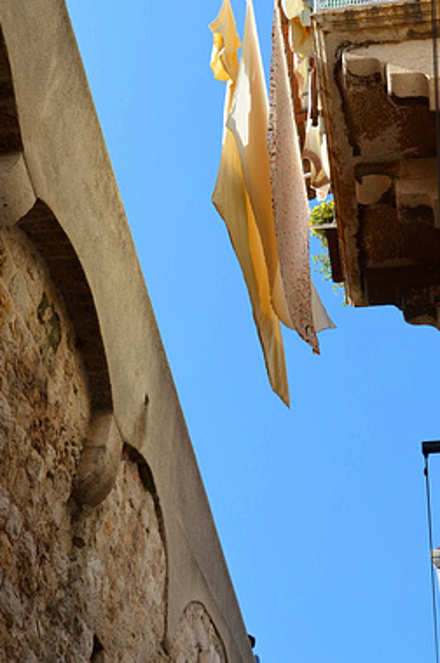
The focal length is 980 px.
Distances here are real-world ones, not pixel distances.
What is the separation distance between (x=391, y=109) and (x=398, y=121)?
0.42ft

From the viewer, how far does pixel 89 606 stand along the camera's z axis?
445cm

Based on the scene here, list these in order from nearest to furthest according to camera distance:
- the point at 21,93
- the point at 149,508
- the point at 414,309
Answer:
the point at 21,93 → the point at 149,508 → the point at 414,309

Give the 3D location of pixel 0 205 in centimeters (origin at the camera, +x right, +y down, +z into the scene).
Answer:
(-78, -45, 353)

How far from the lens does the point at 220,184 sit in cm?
743

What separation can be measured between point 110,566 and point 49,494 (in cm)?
80

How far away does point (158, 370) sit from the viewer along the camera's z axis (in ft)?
18.3

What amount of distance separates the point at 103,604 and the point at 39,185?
202 cm

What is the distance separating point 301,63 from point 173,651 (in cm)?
726

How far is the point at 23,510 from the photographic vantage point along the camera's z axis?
3872 mm

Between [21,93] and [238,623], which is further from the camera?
[238,623]

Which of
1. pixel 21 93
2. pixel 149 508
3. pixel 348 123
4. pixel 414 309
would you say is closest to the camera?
pixel 21 93

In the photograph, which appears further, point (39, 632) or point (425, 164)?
point (425, 164)

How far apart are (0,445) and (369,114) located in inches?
172

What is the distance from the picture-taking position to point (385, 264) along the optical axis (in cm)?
837

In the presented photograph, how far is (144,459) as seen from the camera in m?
5.22

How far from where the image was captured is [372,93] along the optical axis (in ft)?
22.7

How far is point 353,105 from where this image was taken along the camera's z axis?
7.00 metres

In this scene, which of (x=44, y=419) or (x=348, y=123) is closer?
(x=44, y=419)

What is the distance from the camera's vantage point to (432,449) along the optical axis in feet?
16.2

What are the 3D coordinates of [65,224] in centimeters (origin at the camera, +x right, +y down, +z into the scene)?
(-64, -45, 409)

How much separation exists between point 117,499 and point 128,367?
2.15 feet

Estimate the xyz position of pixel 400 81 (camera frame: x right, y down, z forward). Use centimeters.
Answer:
(123, -171, 660)
